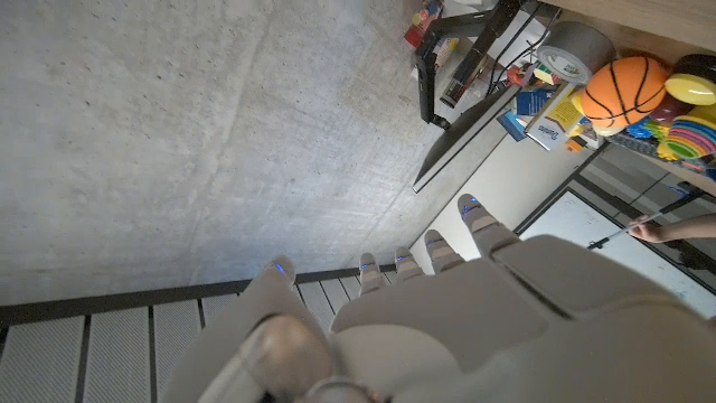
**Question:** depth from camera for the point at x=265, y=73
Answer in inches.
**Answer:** Estimated at 33.4 inches.

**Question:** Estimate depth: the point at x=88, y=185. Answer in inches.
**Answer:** Estimated at 30.9 inches.

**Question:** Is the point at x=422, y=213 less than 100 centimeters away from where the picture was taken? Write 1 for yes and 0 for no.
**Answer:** 0

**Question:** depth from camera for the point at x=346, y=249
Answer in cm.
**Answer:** About 190.8 centimeters from the camera.

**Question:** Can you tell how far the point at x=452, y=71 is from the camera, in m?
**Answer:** That's 1.244 meters.

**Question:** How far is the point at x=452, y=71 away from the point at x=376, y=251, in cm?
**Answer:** Just about 140.4 centimeters.

